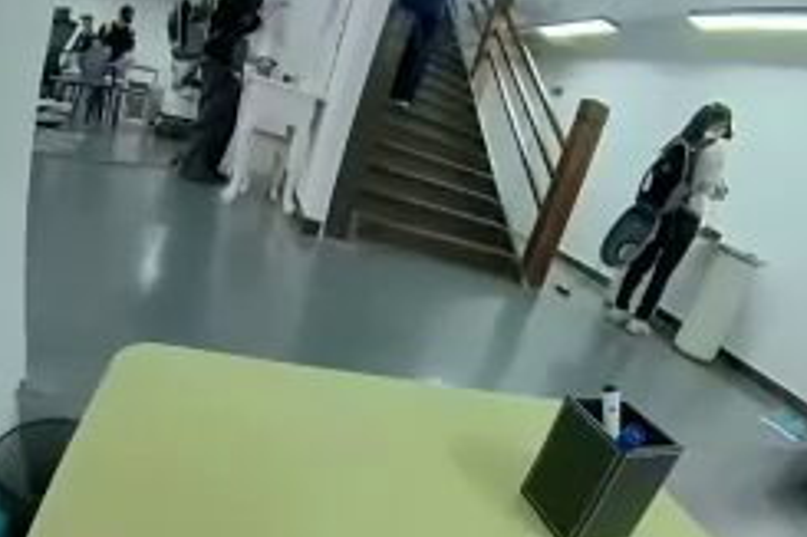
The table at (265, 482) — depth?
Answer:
38.4 centimetres
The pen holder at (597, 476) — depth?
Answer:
40.7 centimetres
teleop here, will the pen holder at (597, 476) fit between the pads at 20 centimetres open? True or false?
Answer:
True
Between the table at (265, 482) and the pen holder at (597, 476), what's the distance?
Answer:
27.6 centimetres
